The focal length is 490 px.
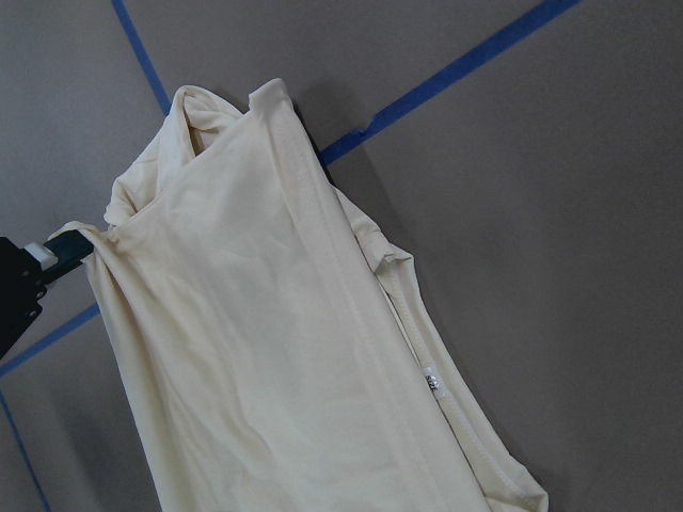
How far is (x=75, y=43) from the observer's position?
400mm

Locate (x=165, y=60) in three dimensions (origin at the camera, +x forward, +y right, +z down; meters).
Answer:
(0.358, -0.128, -0.141)

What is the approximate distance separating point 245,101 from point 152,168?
8.9cm

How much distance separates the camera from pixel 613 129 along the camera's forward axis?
236 mm

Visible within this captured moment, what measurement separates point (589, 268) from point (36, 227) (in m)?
0.463

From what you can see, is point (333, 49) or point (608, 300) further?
point (333, 49)

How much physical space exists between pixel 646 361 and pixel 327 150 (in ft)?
0.678

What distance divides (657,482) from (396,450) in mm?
136

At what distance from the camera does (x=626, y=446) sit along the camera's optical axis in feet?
0.831

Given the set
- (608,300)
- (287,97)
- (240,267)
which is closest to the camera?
(608,300)

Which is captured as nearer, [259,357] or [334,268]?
[334,268]

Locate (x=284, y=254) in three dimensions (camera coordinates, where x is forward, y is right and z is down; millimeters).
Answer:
(304, -36, 0)

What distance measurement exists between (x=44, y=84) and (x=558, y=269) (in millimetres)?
437

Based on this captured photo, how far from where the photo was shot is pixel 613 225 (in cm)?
24.2

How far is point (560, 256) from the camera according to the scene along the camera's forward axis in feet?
0.834

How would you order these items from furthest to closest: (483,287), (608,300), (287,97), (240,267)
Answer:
1. (240,267)
2. (287,97)
3. (483,287)
4. (608,300)

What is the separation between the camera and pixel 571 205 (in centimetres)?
24.9

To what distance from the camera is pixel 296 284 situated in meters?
0.306

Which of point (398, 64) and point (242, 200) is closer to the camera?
point (398, 64)

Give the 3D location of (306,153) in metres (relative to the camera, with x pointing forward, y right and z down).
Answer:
(0.286, -0.021, -0.059)

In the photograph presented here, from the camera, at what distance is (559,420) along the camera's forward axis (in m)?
0.267

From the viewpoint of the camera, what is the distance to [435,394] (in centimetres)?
28.9

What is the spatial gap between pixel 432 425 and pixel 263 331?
4.87 inches
